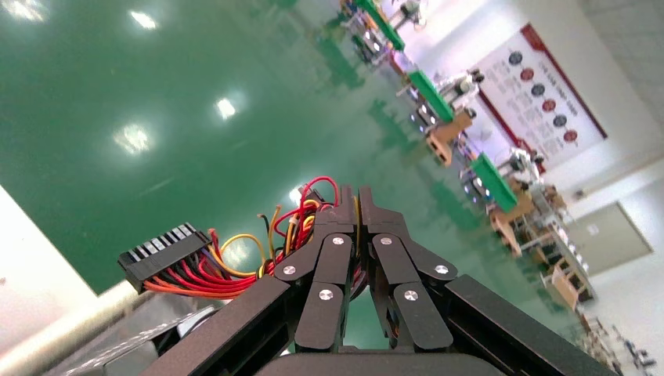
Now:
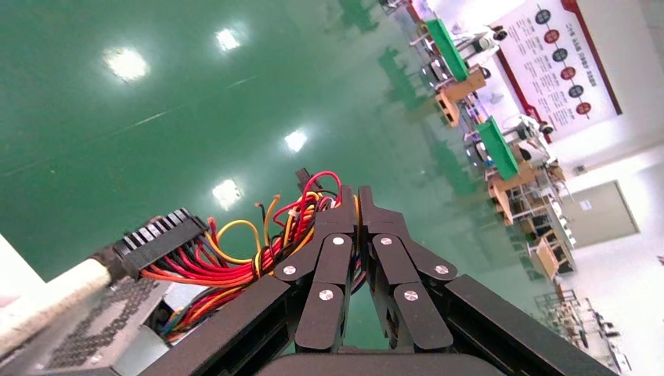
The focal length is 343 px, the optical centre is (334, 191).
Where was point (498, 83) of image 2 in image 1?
[485, 121]
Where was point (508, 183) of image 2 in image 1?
[510, 215]
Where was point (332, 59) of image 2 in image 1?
[325, 115]
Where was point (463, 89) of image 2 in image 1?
[451, 130]
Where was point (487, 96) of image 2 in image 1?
[476, 134]
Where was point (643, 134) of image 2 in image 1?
[634, 153]
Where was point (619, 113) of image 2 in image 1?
[605, 137]
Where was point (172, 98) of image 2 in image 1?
[183, 163]
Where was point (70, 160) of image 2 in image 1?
[96, 224]
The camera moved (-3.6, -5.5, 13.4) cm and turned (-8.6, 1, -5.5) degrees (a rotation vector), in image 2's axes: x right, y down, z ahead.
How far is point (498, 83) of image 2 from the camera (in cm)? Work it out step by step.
Match in image 1: (485, 121)
Lens distortion: small
With the camera's turn undone = (485, 121) rotated by (8.6, -1, 5.5) degrees = (492, 81)
Shift in x = 492 - 498 = -6 px, too small to triangulate
Depth ≈ 536.2 cm
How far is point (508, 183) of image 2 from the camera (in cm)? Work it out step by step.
Match in image 1: (510, 215)
Lens distortion: small
With the camera's turn undone = (510, 215) rotated by (8.6, -1, 5.5) degrees = (501, 180)
Shift in x = 501 - 508 = -7 px, too small to triangulate
Depth ≈ 521.5 cm
